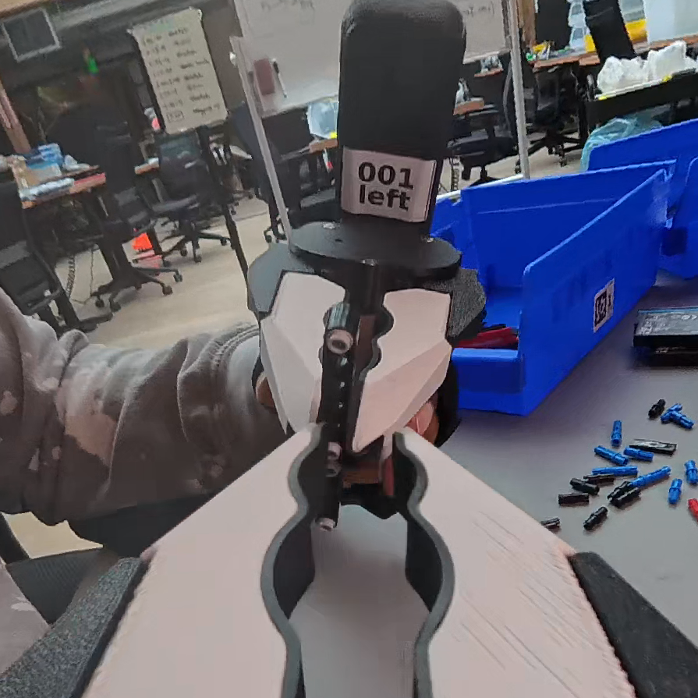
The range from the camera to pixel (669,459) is thirty-four centimetres.
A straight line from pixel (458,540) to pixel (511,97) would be four hundred twenty-three centimetres long.
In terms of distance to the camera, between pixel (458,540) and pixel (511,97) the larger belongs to pixel (511,97).
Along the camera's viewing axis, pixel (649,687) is seven centimetres out.
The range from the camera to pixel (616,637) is seven centimetres.
